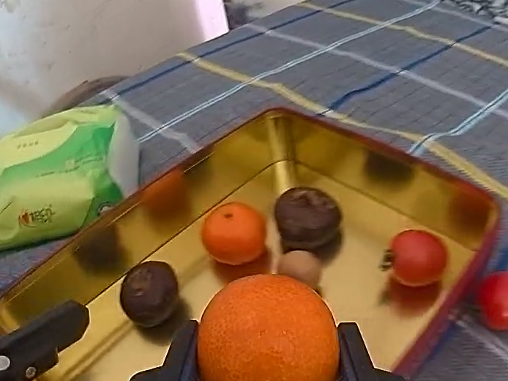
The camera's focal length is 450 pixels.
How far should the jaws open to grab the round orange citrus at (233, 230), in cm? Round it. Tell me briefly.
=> That'd be about 4 centimeters.
